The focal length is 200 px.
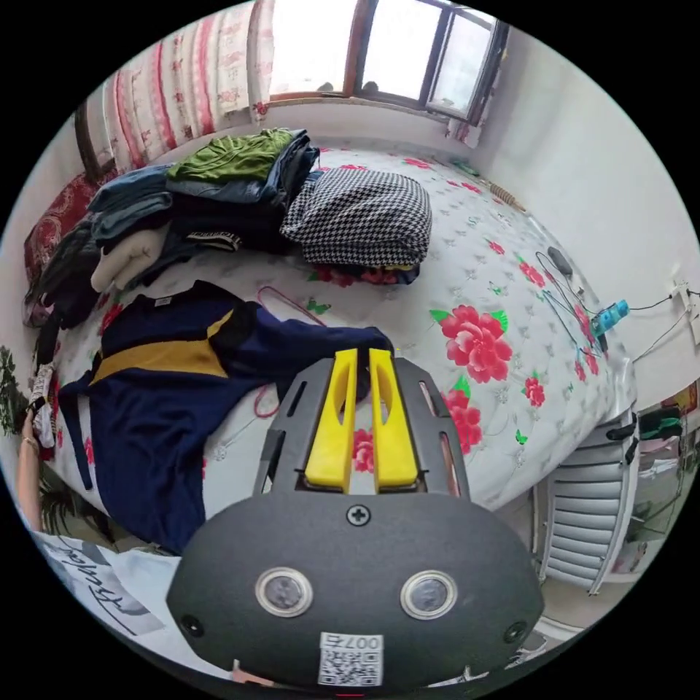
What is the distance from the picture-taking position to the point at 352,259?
398 millimetres

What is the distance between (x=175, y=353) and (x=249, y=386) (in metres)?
0.202

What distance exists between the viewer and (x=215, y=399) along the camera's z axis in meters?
0.325

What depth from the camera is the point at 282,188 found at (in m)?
0.338

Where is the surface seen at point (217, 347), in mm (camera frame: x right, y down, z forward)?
(-251, -16, 352)

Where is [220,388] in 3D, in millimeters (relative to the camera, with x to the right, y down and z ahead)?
(-236, 61, 337)

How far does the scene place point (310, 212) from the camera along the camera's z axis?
0.356 meters

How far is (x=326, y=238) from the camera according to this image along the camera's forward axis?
0.375 m

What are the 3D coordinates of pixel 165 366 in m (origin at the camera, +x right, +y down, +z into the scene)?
(-0.390, 0.023, 0.338)

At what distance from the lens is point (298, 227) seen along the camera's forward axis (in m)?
0.368

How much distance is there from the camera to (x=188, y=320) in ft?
1.226

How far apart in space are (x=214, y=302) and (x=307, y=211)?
0.923 ft

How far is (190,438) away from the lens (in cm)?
28.5

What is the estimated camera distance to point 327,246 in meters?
0.386
